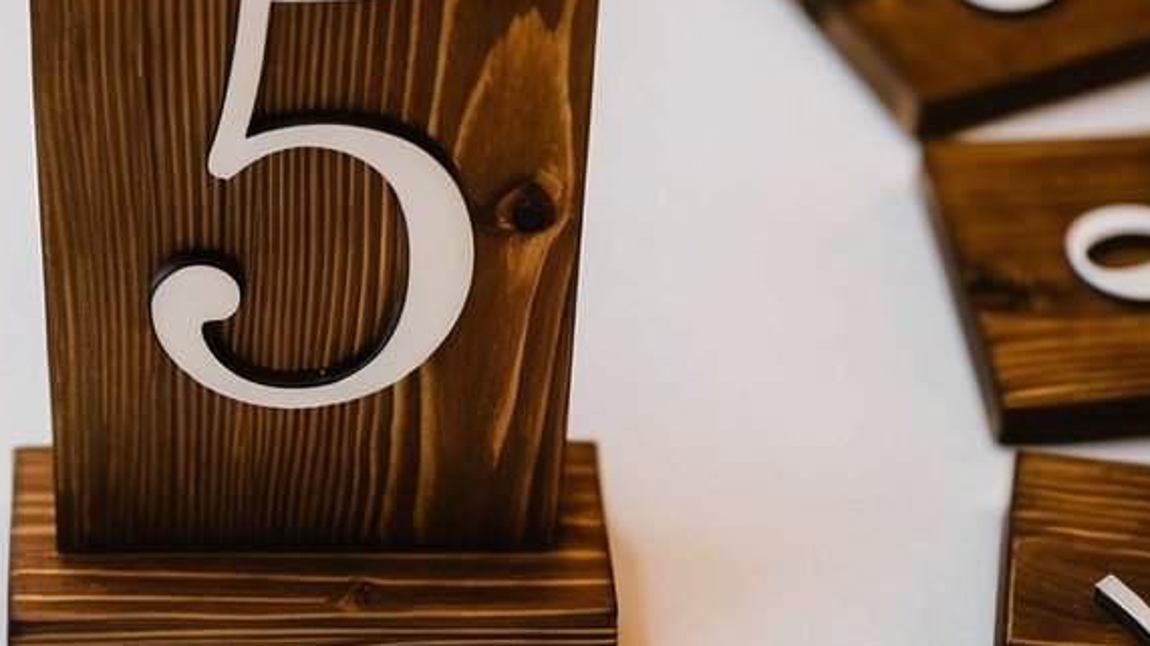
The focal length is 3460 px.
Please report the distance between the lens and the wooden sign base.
about 79.5 cm

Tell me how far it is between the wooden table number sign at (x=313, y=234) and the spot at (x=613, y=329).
about 14.1 cm

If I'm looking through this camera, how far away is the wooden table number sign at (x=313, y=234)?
about 77.2 cm

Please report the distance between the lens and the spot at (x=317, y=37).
about 74.8 cm

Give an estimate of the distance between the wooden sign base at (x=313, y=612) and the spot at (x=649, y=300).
about 15.0 cm

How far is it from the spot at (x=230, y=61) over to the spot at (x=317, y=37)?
about 2.0 cm

